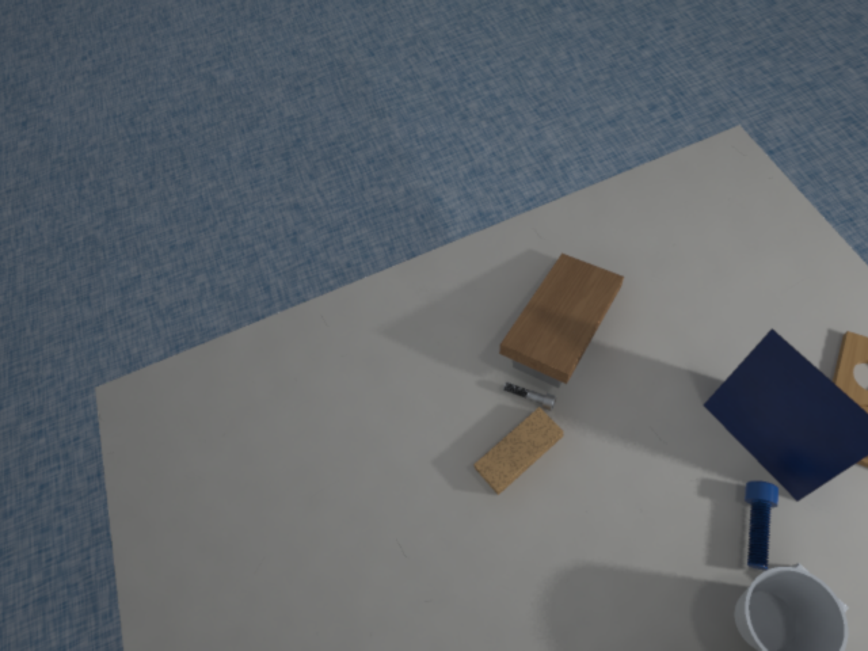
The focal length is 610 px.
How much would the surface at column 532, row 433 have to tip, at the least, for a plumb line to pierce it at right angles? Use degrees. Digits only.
0
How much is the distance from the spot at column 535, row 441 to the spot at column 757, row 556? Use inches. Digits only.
9.7
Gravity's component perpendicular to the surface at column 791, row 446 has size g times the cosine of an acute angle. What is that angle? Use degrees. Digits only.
72
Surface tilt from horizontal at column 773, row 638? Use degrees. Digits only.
0
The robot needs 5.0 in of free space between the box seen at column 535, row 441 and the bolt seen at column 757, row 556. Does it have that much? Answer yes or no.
Yes
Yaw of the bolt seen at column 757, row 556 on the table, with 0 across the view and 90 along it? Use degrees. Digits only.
73
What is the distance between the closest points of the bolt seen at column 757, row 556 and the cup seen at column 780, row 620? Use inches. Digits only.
0.5
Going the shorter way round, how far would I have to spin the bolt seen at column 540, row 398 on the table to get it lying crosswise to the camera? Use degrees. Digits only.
25
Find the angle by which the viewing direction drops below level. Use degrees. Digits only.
61
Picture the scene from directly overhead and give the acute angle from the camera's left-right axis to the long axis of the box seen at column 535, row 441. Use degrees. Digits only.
39
